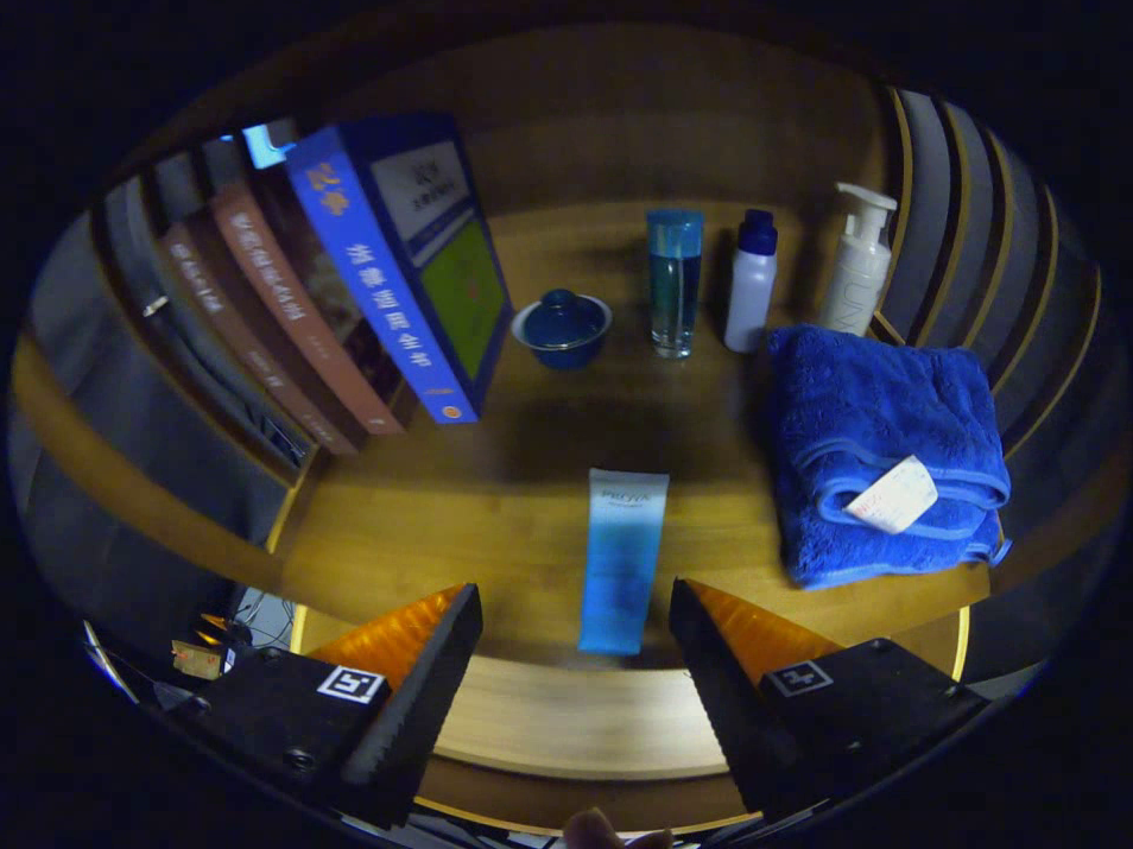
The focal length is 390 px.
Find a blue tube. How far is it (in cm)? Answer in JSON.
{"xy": [628, 494], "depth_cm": 23.4}
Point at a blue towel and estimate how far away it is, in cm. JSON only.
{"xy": [877, 401], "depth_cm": 17.5}
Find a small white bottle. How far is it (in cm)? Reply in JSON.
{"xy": [754, 263], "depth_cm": 23.5}
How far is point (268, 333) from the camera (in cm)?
18.6
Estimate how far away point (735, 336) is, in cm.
29.3
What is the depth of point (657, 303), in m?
0.275
